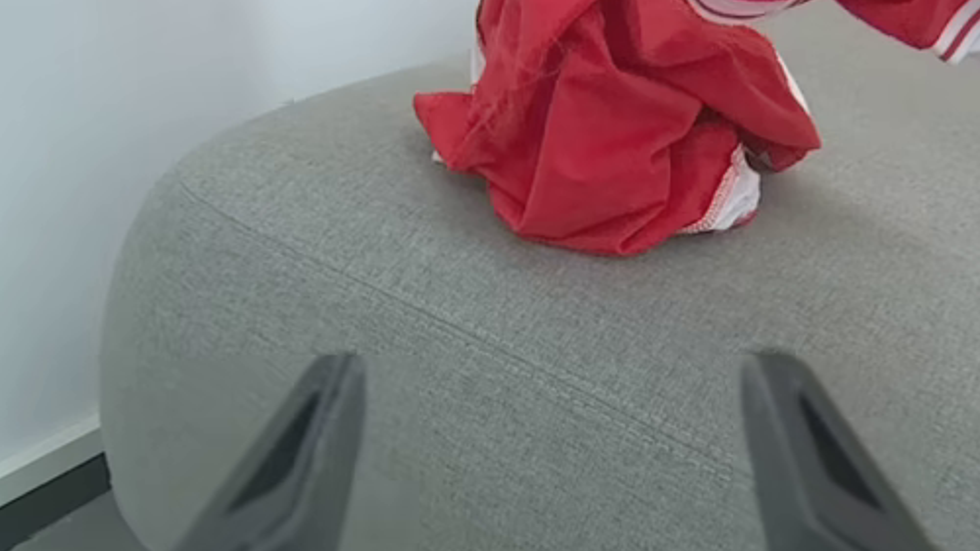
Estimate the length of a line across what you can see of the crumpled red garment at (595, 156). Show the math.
Physical size ~ 12.4 cm
Endpoints: (543, 241), (691, 3)
Size in the image = sqrt((691 - 543)**2 + (241 - 3)**2) = 280 px
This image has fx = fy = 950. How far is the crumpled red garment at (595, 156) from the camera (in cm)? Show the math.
Depth = focal length * physical size / size in the image = 950 * 12.4 / 280 = 42.1 cm
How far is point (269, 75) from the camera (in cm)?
69.4
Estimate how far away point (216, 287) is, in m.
0.46
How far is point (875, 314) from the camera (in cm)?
42.3
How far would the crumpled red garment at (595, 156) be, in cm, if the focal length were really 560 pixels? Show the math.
Depth = focal length * physical size / size in the image = 560 * 12.4 / 280 = 24.8 cm
